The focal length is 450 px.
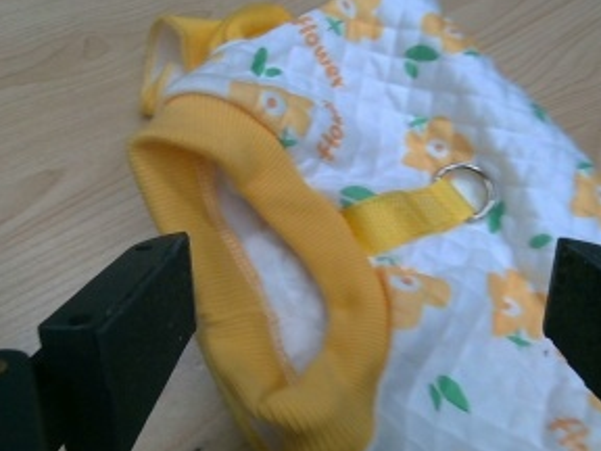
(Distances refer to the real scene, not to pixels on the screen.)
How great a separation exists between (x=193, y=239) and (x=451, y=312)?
3.27 inches

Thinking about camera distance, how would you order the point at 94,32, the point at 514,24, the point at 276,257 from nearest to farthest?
the point at 276,257
the point at 94,32
the point at 514,24

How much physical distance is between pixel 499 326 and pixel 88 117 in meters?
0.178

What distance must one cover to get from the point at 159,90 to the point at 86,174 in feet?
0.156

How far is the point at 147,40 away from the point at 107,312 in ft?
0.595

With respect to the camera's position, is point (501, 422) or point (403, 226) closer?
point (501, 422)

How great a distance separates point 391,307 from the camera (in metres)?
0.136

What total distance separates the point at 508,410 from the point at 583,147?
142mm

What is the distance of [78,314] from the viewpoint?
67 mm

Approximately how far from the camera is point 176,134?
13.3cm

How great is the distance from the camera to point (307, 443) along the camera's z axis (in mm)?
105

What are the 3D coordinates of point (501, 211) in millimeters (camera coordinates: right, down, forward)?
(78, -5, 170)

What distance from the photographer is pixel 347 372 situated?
12.1 centimetres

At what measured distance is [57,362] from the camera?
0.213ft

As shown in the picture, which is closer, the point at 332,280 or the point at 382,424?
the point at 382,424

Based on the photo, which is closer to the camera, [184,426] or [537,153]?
[184,426]

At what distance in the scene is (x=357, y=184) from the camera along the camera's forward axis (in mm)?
162

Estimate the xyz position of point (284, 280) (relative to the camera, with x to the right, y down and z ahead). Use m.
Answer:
(-0.005, 0.019, 0.157)

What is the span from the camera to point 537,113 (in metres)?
0.173

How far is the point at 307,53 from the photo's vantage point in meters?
0.175

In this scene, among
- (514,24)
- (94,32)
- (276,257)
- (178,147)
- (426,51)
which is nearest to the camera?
(178,147)

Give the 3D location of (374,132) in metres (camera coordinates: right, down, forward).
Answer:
(0.029, -0.036, 0.174)

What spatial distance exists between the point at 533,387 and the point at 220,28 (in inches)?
6.74
